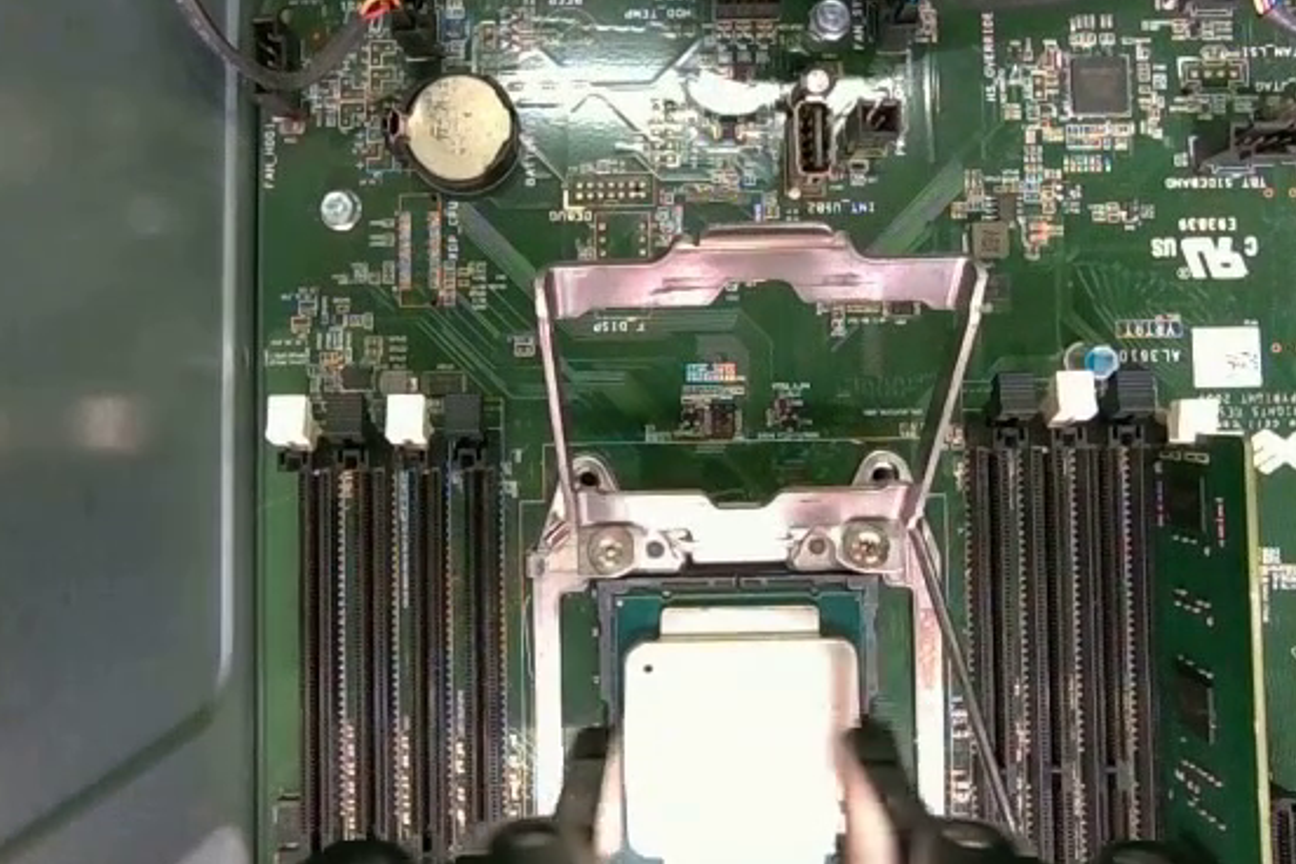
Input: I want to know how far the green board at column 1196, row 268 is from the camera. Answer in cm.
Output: ~17.6cm
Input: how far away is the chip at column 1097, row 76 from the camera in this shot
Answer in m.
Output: ~0.178m
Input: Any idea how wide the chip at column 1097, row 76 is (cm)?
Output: ~1.2cm
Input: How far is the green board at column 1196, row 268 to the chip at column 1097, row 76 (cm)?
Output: ~4.1cm
